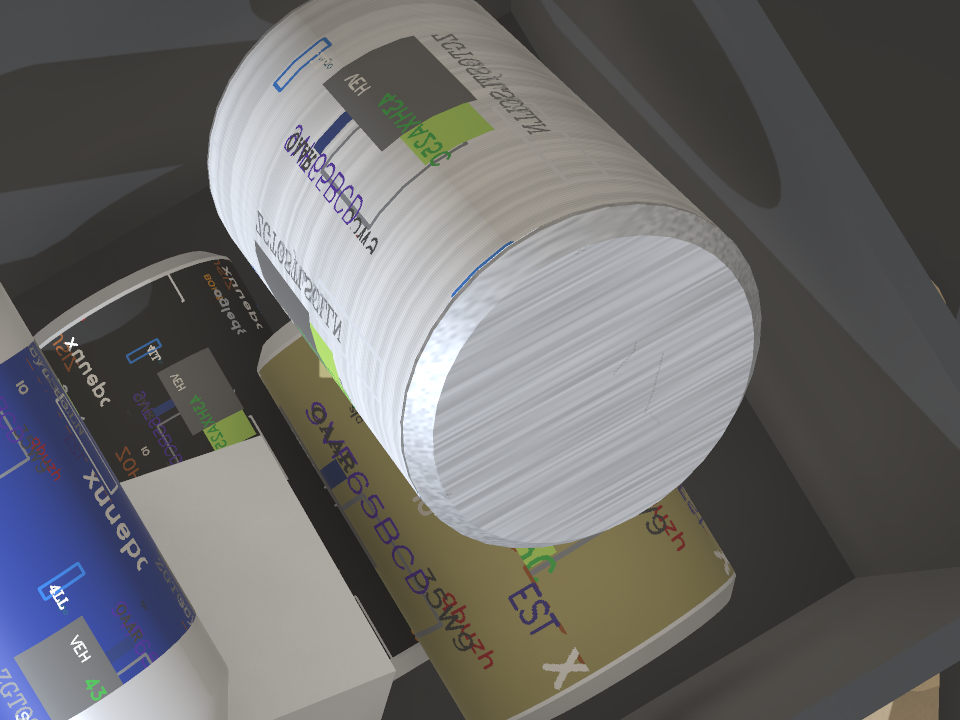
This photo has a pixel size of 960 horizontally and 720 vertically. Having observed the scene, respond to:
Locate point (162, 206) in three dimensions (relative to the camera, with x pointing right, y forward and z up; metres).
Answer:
(-0.089, 0.618, 0.043)

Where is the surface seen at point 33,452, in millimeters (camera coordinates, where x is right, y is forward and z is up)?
(-83, 413, -17)

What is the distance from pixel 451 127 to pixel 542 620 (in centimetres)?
13.8

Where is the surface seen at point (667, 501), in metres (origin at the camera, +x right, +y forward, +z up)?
(0.044, 0.517, -0.033)

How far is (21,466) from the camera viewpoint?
0.411 m

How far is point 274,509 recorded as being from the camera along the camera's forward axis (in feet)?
1.621

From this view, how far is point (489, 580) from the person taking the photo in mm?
503

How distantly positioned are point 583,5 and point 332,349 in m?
0.147

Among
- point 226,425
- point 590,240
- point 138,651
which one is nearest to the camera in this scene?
point 590,240

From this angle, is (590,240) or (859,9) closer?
(590,240)

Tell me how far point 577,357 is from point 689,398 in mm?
29

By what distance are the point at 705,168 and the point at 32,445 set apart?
6.71 inches

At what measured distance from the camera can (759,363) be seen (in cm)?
57.0

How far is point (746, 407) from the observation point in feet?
2.028

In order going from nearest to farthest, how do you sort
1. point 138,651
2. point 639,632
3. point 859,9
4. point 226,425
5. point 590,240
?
point 590,240
point 138,651
point 639,632
point 226,425
point 859,9

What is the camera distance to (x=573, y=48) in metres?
0.572

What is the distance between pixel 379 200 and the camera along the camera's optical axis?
40.7cm

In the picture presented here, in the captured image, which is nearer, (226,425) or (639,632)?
(639,632)

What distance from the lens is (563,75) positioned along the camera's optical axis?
608mm

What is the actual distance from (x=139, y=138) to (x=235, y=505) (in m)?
0.105

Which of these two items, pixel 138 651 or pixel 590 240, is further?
pixel 138 651

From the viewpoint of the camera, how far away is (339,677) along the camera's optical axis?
471mm

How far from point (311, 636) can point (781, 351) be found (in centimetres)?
13.8
